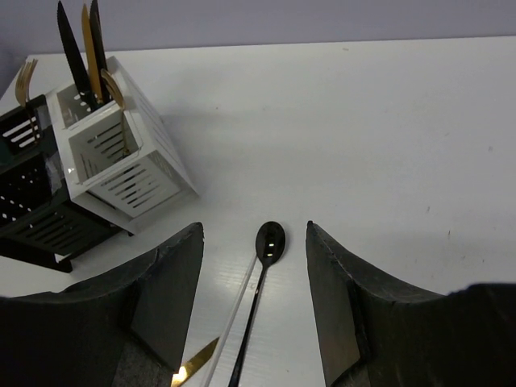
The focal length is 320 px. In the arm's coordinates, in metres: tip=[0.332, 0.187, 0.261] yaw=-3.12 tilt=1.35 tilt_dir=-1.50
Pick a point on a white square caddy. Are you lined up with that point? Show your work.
White square caddy: pixel (134, 173)
Spot straight below the gripper: (308, 303)
Offset right in the image ≈ -0.177 m
Offset up in the image ≈ 0.130 m
Image right, in the arm's axes = (cos(yaw), sin(yaw)) = (cos(-3.12), sin(-3.12)) = (-1.000, -0.022)
Image up, in the arm's axes = (-sin(yaw), cos(yaw)) = (0.022, -1.000)
Move = offset right × image right + offset up × image up = -0.177 × (-1.000, -0.022) + 0.130 × (0.022, -1.000) = (0.180, -0.126) m
New position = tip + move = (0.332, 0.187) + (0.180, -0.126) = (0.512, 0.061) m
Distance to move = √(0.180² + (-0.126)²) = 0.220 m
Lined up (within 0.02 m)? 0.220 ≥ 0.02, so no
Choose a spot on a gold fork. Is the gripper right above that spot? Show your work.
Gold fork: pixel (24, 81)
Spot straight below the gripper: (308, 303)
Offset right in the image ≈ -0.329 m
Offset up in the image ≈ 0.256 m
Image right, in the arm's axes = (cos(yaw), sin(yaw)) = (cos(-3.12), sin(-3.12)) = (-1.000, -0.022)
Image up, in the arm's axes = (-sin(yaw), cos(yaw)) = (0.022, -1.000)
Move = offset right × image right + offset up × image up = -0.329 × (-1.000, -0.022) + 0.256 × (0.022, -1.000) = (0.335, -0.249) m
New position = tip + move = (0.332, 0.187) + (0.335, -0.249) = (0.667, -0.062) m
Distance to move = √(0.335² + (-0.249)²) = 0.417 m
Lined up (within 0.02 m)? 0.417 ≥ 0.02, so no
